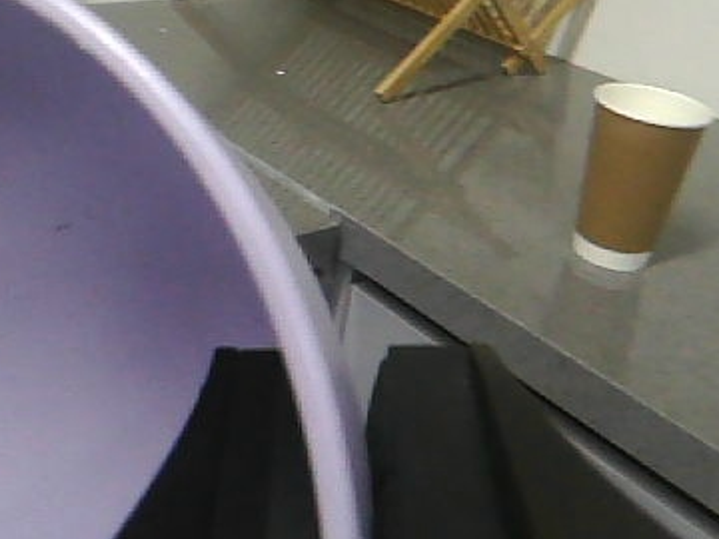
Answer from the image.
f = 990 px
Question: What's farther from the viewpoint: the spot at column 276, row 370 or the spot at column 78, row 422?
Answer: the spot at column 78, row 422

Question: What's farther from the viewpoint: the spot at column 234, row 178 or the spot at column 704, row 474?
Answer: the spot at column 704, row 474

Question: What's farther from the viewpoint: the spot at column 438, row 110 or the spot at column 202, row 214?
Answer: the spot at column 438, row 110

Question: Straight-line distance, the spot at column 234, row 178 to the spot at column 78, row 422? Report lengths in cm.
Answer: 8.2 centimetres

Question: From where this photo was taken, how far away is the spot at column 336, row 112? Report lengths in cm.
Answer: 101.6 centimetres

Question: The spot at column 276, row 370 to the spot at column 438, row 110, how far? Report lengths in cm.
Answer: 97.8 centimetres

